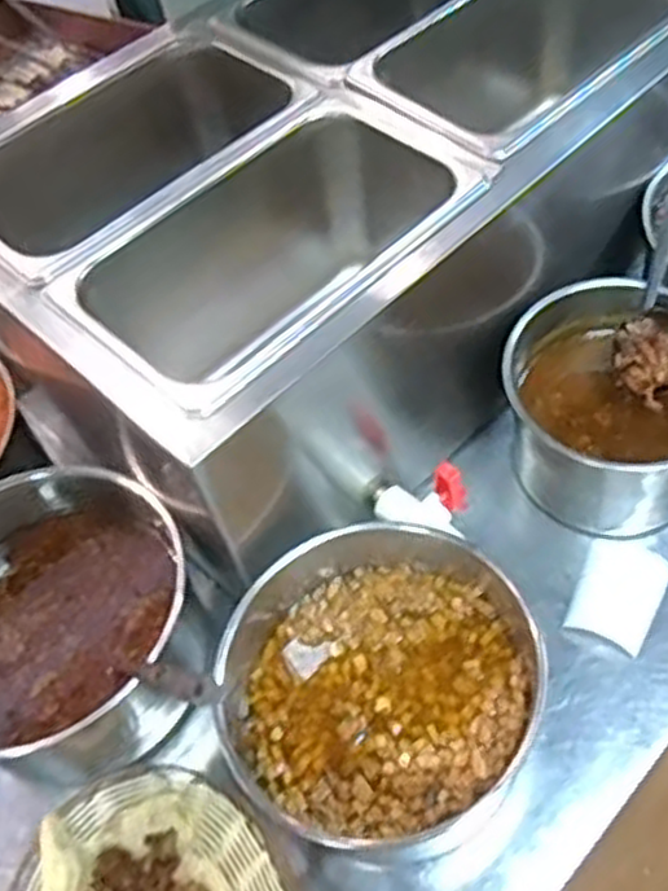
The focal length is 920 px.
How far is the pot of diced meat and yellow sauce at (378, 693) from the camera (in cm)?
59.2
